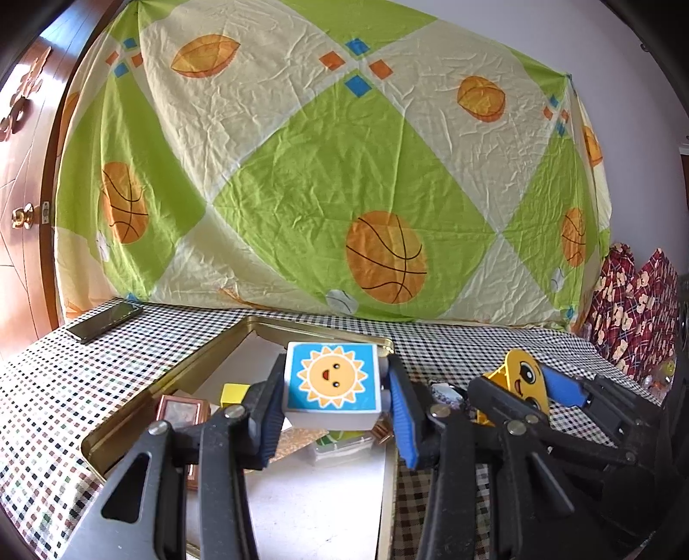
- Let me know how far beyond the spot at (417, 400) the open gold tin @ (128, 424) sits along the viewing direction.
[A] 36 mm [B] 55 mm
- [B]
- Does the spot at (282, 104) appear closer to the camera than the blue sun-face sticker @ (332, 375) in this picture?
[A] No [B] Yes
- [A]
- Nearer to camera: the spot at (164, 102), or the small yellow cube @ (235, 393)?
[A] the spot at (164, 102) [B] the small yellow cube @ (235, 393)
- [B]
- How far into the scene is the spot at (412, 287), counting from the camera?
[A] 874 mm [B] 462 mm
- [B]
